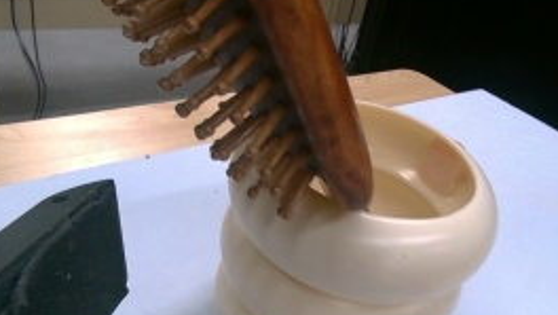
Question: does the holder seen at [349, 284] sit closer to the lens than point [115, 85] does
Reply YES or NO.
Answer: YES

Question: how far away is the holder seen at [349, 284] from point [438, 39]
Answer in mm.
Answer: 1103

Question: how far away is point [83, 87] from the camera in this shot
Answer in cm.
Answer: 161.2

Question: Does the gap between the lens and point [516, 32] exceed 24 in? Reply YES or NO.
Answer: YES

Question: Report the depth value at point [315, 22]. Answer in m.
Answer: 0.093

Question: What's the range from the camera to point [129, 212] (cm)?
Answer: 26.7

